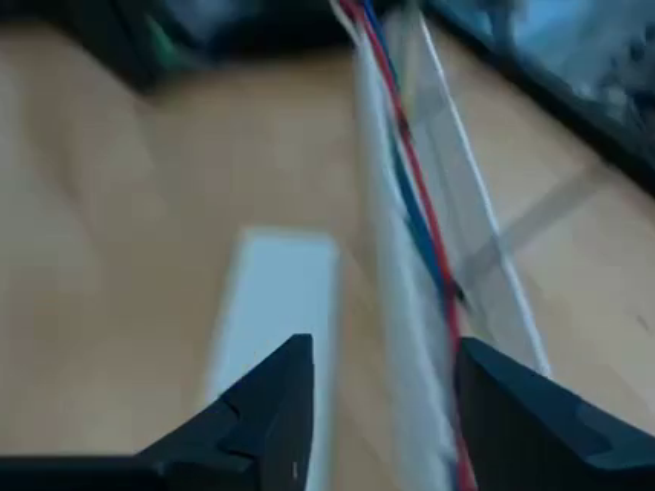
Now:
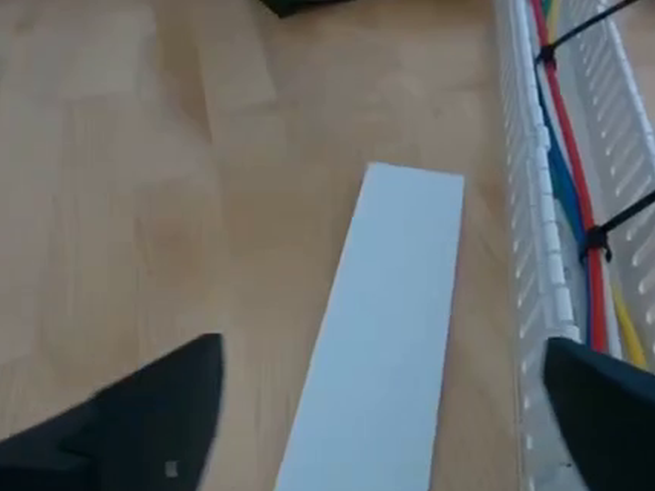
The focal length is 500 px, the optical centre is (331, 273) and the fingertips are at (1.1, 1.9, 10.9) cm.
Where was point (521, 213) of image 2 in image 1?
[387, 271]
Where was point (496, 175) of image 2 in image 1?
[365, 237]
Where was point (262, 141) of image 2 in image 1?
[137, 211]
